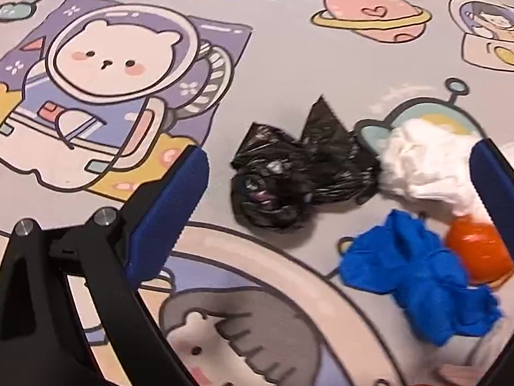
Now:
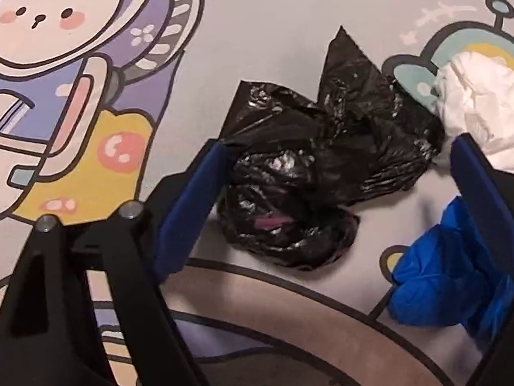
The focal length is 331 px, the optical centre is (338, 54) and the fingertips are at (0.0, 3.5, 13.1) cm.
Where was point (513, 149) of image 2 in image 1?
[435, 182]
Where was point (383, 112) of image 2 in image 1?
[344, 154]
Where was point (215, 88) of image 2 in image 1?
[237, 127]
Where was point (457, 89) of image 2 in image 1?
[399, 142]
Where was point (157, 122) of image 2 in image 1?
[201, 145]
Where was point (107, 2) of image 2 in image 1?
[162, 61]
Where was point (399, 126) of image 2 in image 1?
[354, 163]
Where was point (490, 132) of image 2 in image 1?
[416, 169]
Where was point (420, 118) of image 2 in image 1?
[368, 159]
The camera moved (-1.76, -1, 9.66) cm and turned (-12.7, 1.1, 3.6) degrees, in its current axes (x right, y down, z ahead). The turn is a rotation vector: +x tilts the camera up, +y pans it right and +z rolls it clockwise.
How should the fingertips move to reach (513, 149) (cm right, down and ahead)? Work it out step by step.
Same point in image 1: (435, 182)
Lens distortion: too large to triangulate
Estimated depth: about 14.7 cm
Right of the camera: about 9.0 cm
Down from the camera: about 4.9 cm
Offset = (right, down, depth) - fingertips = (9.0, 4.9, 14.7) - (0.0, 3.5, 13.1) = (9.0, 1.4, 1.6) cm
Is that point where the fingertips would close? no
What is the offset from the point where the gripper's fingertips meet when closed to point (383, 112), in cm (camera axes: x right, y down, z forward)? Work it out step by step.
Same point in image 1: (344, 154)
Lens distortion: small
Without the rotation = (344, 154) rotated by (12.7, -1.1, -3.6) degrees = (341, 77)
Disparity in x = 341 - 383 = -42 px
Pixels from centre = 341 - 338 = 3 px
Depth = (focal length * move right - pixels from centre * move ahead) / disparity = (331 * (-1.76) - 3 * 9.66) / (-42) = (-582.56 - 28.98) / (-42) = -611.54 / (-42) = 14.6 cm
Right of the camera = (x - centre x) * depth / focal length = (383 - 338) * 14.6 / 331 = 2.0 cm
Down from the camera = (y - centre y) * depth / focal length = (112 - 54) * 14.6 / 331 = 2.6 cm
Offset = (right, down, depth) - fingertips = (2.0, 2.6, 14.6) - (0.0, 3.5, 13.1) = (2.0, -0.9, 1.5) cm
Is that point where the fingertips would close? no
